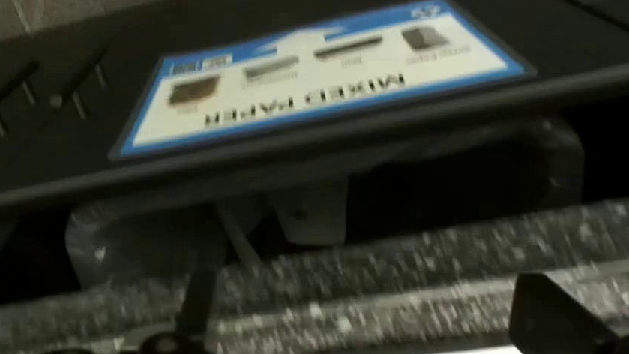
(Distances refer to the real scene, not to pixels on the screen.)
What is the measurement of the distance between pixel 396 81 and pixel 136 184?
19.8 cm

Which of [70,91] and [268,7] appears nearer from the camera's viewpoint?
[70,91]

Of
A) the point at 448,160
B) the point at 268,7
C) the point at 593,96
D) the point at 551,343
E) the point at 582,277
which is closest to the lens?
the point at 551,343

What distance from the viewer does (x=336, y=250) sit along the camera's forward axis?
0.735 feet

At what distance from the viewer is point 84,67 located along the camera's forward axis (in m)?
0.494

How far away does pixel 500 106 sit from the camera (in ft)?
1.178

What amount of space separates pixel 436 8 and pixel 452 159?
0.196 meters

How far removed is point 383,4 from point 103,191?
0.366 metres

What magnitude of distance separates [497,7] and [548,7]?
0.139 ft

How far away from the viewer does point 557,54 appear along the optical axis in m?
0.395

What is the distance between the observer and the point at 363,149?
371 mm

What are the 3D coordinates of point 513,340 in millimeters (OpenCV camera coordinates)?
(57, 48, 163)

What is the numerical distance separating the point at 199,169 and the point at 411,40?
0.733 ft

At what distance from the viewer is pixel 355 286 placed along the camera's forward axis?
0.204 m

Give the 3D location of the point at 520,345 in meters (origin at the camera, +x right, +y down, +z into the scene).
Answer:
(0.058, 0.048, 0.158)

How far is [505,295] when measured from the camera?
0.655ft

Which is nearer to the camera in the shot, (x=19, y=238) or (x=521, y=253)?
(x=521, y=253)

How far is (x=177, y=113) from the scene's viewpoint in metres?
0.438

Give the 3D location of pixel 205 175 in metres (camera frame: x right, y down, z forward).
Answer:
(-0.075, -0.001, 0.369)

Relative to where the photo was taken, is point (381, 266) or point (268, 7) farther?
point (268, 7)

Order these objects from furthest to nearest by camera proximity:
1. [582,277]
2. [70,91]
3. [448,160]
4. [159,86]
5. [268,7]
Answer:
[268,7]
[159,86]
[70,91]
[448,160]
[582,277]

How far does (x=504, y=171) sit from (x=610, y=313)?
23.2cm

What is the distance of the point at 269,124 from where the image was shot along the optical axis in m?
0.383
